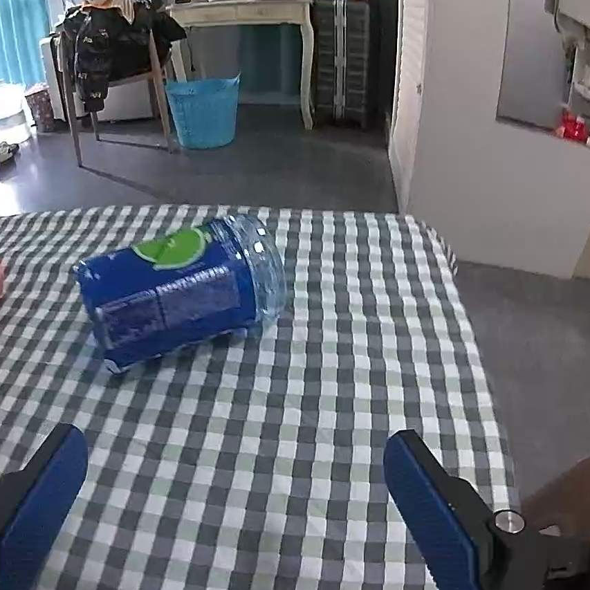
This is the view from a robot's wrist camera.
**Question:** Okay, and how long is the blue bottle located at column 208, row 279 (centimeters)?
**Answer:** It comes to about 10.7 centimeters.

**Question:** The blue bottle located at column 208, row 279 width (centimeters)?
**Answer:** roughly 6.0 centimeters

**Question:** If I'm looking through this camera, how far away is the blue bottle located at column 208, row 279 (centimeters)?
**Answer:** The camera is 22.1 centimeters from the blue bottle located at column 208, row 279.

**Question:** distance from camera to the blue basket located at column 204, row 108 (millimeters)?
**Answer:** About 1767 millimeters from the camera.

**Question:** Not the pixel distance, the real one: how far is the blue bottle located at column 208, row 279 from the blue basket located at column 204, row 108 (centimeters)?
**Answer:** Around 180.2 centimeters, point to point.

